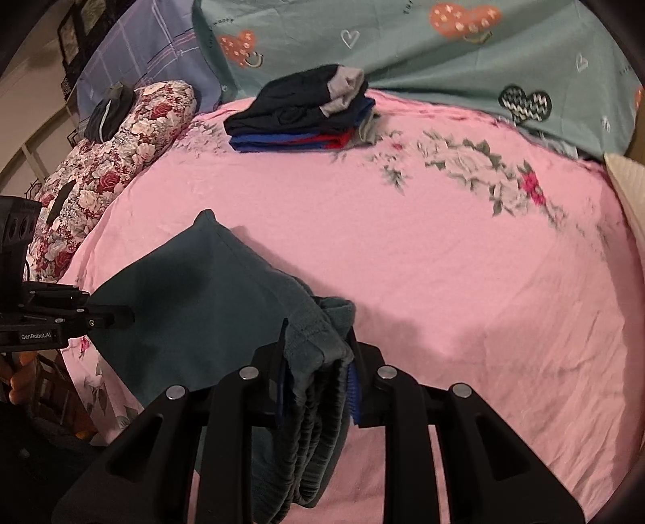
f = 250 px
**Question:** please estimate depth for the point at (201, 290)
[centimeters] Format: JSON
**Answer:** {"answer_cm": 21.0}

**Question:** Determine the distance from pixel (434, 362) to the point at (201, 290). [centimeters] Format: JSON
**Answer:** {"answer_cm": 21.1}

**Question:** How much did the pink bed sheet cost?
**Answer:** Can't tell from the photo.

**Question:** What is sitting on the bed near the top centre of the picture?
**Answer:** A stack of folded clothes

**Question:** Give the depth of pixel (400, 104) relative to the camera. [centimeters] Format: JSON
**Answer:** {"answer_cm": 43.8}

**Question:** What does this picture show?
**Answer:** Black robot grippers hold a dark grey-green garment over a bed with a pink floral sheet, with a stack of folded clothes further back.

